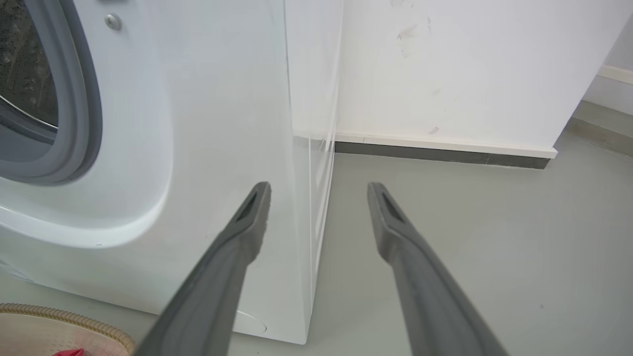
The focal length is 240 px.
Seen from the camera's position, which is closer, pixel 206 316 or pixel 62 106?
pixel 206 316

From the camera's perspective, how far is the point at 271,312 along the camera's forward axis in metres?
0.316

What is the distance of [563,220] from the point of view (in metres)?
0.601

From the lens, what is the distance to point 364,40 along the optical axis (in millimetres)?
640

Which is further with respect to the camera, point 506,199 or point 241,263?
point 506,199

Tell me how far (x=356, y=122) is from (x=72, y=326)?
749 millimetres

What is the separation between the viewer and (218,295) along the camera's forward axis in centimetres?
6.2

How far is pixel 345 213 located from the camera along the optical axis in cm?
63.7

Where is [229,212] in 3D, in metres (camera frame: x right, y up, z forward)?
(-0.068, -0.030, 0.195)

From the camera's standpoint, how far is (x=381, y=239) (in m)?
0.089

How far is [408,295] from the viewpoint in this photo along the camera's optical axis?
0.069 m

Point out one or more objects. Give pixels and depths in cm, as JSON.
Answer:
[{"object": "washing machine", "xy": [197, 149], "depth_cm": 15.7}, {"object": "white wall", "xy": [470, 65], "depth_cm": 62.4}]

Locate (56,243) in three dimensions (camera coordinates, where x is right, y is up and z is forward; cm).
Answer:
(-32.2, -8.5, 29.0)

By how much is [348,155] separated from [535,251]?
1.798ft

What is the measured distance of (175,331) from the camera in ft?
0.173

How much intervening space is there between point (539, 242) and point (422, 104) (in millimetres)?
449

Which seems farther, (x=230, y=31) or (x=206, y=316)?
(x=230, y=31)

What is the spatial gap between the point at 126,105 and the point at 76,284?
16.02 inches
